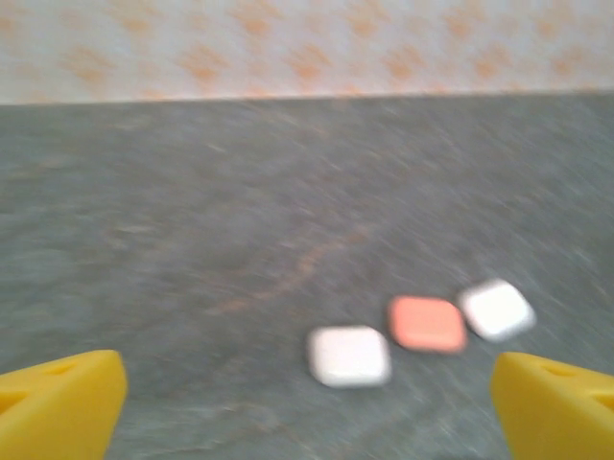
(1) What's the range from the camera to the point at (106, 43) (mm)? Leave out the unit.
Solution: 457
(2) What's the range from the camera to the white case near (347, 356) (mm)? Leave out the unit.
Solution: 291
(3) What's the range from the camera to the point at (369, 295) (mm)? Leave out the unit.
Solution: 347
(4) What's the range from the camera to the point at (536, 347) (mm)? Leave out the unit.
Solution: 330
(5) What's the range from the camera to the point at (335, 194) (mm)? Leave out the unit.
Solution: 422
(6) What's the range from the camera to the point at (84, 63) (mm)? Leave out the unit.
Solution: 470
